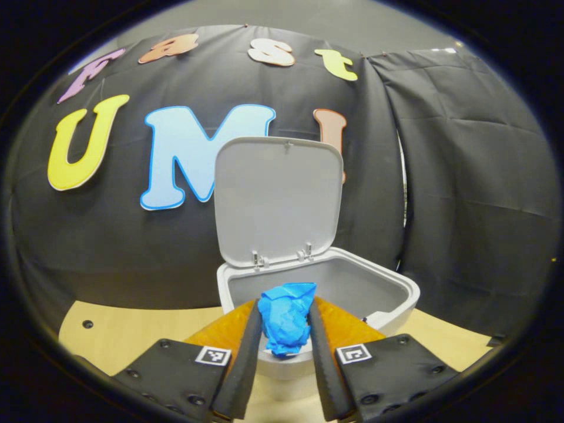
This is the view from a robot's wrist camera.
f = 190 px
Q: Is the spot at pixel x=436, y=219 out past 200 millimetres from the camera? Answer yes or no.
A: yes
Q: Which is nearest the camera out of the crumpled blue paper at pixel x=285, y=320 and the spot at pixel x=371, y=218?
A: crumpled blue paper at pixel x=285, y=320
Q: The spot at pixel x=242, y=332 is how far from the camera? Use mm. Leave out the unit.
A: 88
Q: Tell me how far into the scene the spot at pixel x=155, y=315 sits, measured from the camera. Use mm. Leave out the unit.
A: 392
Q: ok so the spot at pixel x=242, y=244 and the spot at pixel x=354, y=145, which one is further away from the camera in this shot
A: spot at pixel x=354, y=145
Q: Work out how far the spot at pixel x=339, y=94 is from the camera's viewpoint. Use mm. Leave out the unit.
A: 616
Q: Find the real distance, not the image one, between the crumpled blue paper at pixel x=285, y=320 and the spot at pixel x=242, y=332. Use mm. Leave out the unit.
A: 33
